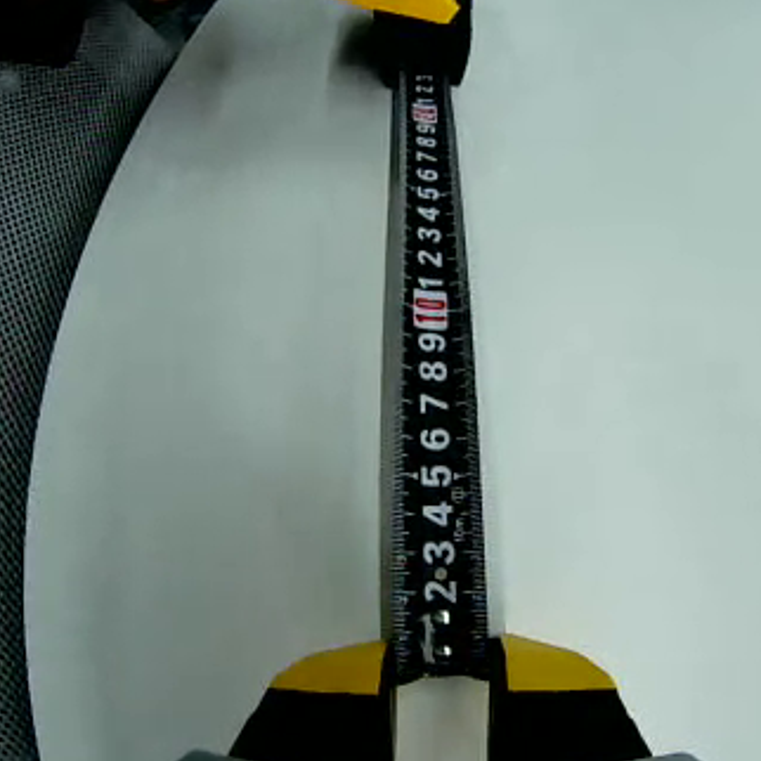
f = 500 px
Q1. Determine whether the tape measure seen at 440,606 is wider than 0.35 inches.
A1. Yes

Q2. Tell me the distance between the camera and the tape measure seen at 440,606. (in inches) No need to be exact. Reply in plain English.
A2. The estimated depth of the tape measure seen at 440,606 from the camera is 4 inches.

